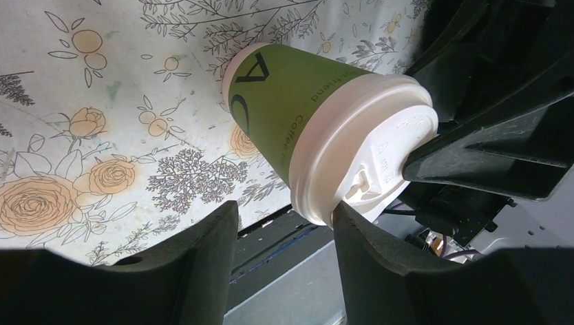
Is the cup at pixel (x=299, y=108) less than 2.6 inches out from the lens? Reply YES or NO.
NO
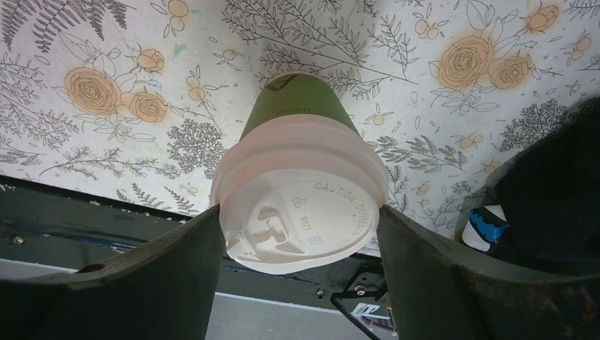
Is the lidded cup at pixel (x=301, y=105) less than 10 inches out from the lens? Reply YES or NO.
YES
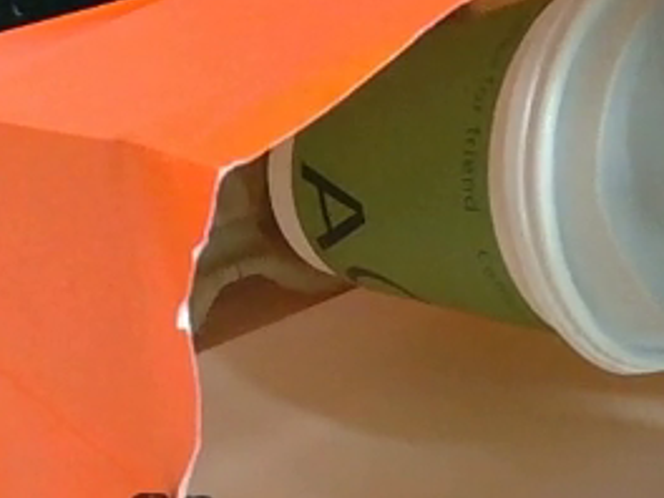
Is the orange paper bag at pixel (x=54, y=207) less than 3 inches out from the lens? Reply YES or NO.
NO
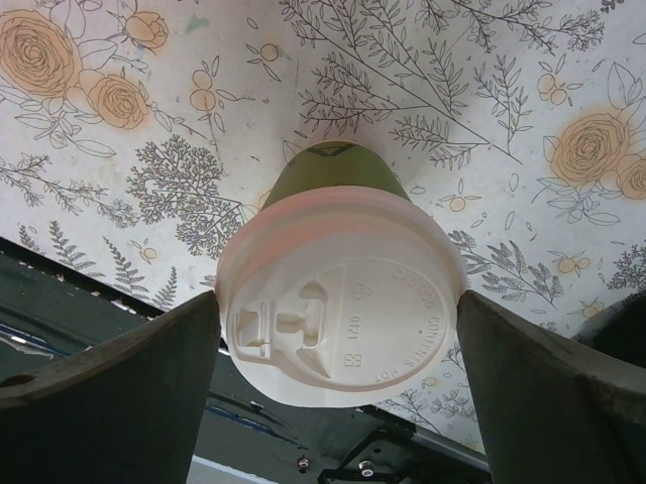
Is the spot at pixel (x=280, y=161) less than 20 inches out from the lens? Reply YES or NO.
YES
